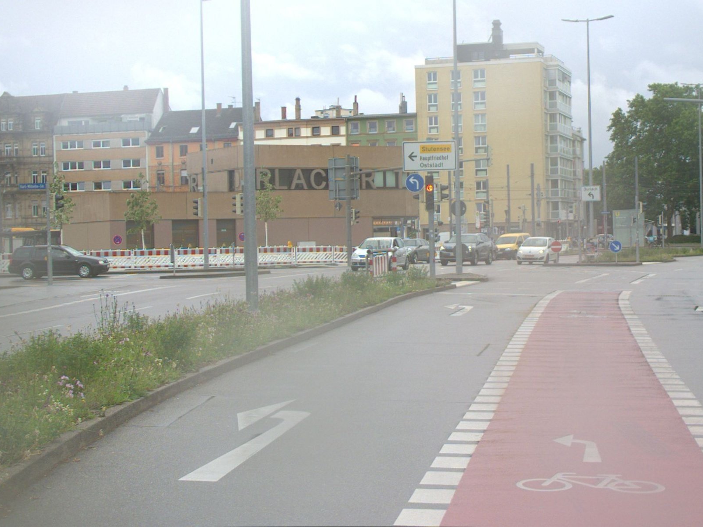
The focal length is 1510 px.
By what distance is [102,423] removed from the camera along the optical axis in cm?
1149

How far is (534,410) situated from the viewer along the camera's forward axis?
44.6 feet

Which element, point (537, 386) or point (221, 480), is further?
point (537, 386)

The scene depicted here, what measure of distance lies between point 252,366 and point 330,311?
7.53 m

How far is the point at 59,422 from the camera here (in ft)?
33.6

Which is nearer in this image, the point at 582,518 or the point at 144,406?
the point at 582,518

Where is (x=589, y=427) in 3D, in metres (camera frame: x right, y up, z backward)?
(1.96, -1.34, -12.43)

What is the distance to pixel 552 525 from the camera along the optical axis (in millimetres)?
8114

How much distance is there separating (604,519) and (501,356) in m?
11.3

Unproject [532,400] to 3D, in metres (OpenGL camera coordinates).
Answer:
(1.72, -1.30, -14.33)

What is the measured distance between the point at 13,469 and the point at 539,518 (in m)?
3.23

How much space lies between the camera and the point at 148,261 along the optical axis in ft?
247

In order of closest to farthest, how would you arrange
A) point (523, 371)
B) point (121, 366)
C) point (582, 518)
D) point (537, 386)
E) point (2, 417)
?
point (582, 518)
point (2, 417)
point (121, 366)
point (537, 386)
point (523, 371)

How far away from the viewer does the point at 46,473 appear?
368 inches

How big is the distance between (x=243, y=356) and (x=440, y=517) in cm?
1000

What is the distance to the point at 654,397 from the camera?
14.8 m

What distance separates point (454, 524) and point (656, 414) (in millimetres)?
5891

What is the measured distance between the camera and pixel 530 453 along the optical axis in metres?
10.9

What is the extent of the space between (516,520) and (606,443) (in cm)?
343

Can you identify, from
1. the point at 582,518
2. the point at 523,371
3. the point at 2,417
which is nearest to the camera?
the point at 582,518

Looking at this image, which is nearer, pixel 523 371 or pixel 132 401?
pixel 132 401

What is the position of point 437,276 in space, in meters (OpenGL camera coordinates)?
(2.34, -0.36, -40.96)

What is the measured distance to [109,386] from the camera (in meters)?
13.8
